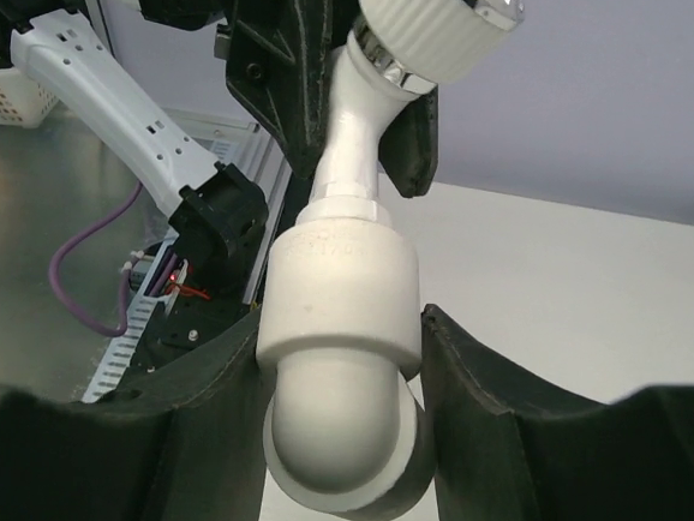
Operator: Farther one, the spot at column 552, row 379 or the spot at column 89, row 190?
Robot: spot at column 89, row 190
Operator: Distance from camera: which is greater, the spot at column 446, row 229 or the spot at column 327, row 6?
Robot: spot at column 446, row 229
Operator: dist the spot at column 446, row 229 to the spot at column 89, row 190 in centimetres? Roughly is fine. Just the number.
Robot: 48
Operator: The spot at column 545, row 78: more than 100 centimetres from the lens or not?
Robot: no
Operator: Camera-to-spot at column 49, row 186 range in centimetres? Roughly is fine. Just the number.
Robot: 63
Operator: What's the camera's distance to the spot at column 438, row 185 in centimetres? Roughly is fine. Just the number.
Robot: 71
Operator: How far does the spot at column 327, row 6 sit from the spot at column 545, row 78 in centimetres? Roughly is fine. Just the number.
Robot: 60
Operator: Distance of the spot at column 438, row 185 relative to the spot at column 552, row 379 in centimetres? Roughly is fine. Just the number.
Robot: 33
